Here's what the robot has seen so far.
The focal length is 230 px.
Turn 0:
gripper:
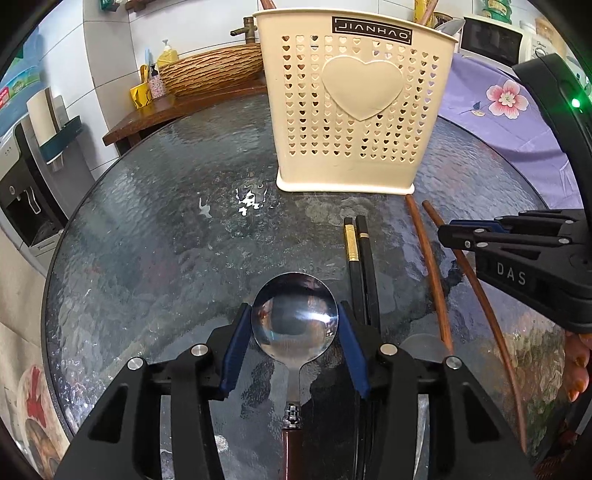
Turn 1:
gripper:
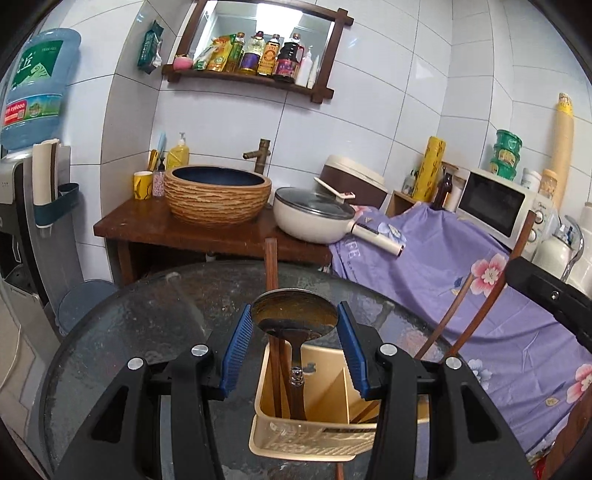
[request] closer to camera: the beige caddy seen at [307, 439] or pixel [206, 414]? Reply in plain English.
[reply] Going with pixel [206, 414].
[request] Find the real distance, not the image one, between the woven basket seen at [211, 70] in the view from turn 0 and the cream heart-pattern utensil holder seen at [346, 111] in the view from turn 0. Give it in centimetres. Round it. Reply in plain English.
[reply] They're about 61 cm apart.
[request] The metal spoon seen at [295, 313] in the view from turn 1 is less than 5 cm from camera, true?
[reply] No
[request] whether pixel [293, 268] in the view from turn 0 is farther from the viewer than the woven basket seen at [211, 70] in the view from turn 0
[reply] No
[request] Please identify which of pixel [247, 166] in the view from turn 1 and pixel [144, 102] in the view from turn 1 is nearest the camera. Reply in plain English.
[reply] Pixel [144, 102] in the view from turn 1 is closer.
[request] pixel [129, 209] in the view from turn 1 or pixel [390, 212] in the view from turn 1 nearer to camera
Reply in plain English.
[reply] It's pixel [129, 209] in the view from turn 1.
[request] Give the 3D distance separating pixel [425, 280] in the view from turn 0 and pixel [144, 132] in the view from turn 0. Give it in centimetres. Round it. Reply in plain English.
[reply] approx 83 cm
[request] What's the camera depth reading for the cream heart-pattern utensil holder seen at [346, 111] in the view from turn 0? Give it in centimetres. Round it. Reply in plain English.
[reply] Depth: 14 cm.
